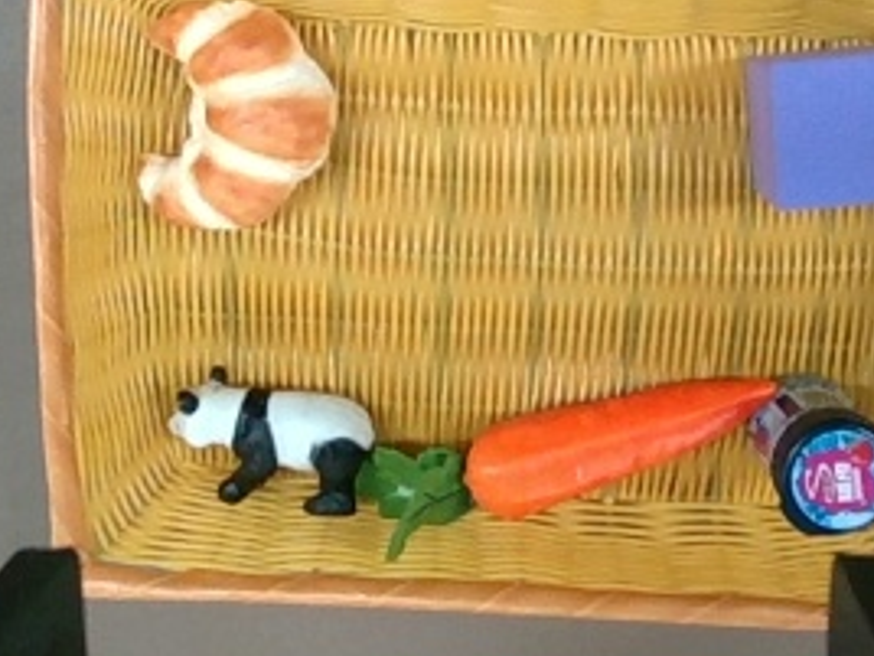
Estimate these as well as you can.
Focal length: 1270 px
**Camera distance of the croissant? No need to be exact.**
Roughly 0.52 m

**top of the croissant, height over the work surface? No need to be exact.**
Roughly 0.05 m

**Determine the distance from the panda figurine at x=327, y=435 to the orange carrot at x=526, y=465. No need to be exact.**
Roughly 0.09 m

